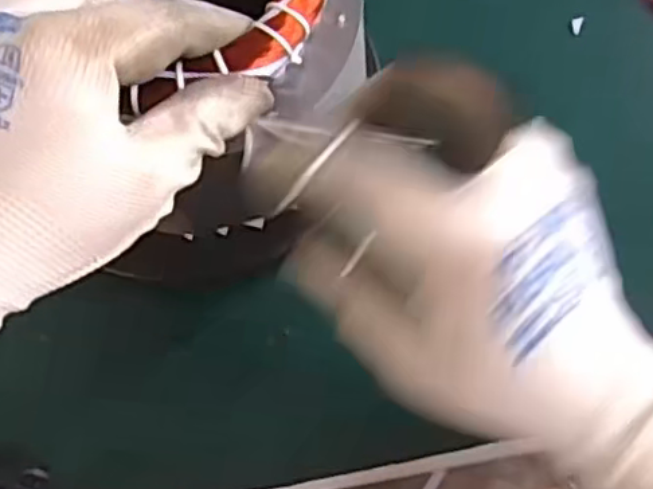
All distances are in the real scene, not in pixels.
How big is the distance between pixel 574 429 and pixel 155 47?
181mm

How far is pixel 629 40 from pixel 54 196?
33.3 cm

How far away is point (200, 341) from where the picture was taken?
0.405 m

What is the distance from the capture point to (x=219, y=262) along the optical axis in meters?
0.402

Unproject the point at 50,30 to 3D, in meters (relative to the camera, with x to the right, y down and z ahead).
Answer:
(-0.080, -0.063, 0.243)

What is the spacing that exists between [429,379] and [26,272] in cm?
12.7

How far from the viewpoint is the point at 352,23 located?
328 mm

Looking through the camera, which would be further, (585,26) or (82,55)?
(585,26)

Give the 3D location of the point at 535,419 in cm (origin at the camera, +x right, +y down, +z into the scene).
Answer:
(6.8, 5.6, 26.1)

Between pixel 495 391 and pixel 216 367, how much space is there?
7.03 inches

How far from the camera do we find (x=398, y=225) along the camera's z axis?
248 mm

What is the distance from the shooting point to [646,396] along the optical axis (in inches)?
10.35

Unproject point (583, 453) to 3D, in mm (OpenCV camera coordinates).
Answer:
(83, 67, 262)

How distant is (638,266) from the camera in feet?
1.345

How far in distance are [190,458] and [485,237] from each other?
20.6 cm

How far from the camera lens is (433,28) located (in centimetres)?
46.8

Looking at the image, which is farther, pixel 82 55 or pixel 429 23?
pixel 429 23

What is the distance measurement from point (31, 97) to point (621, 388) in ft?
0.664

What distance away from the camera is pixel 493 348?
25.1cm

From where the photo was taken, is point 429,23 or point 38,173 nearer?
point 38,173

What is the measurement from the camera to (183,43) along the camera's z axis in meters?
0.270
